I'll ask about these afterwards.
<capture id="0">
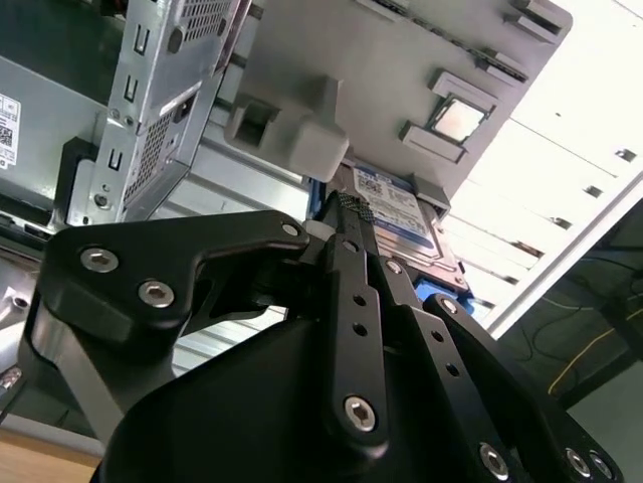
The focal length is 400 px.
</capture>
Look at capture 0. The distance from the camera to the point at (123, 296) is 0.068 meters.
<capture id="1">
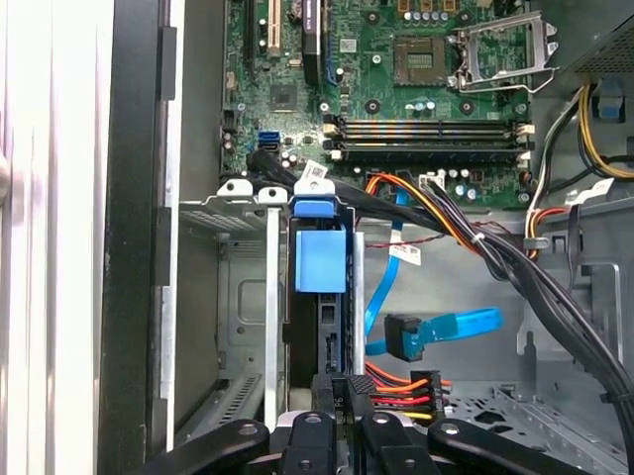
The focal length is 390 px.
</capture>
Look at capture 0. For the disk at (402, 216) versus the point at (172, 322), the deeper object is the disk at (402, 216).
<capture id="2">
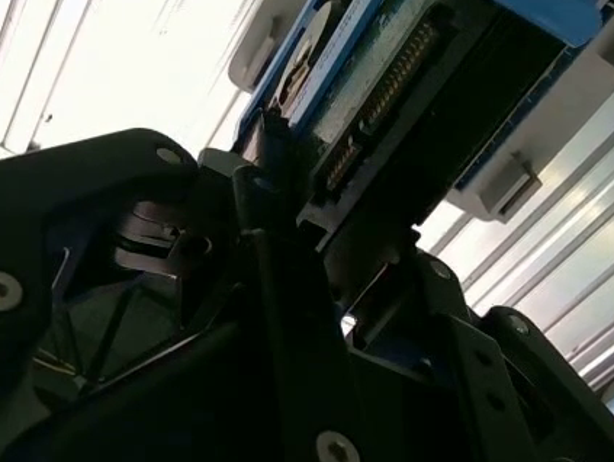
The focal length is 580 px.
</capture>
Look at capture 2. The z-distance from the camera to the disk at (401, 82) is 0.110 meters.
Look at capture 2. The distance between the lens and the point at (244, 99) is 0.364 meters.
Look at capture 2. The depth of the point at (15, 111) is 0.370 meters.
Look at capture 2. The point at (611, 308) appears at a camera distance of 0.454 meters.
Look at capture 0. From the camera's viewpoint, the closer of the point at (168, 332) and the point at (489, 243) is the point at (168, 332).
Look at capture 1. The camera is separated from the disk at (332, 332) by 0.171 meters.
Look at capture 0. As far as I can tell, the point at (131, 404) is 0.063 meters from the camera.
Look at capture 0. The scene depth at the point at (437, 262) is 0.259 meters.
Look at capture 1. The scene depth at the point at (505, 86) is 0.301 meters.
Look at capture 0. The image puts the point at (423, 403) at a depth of 0.080 meters.
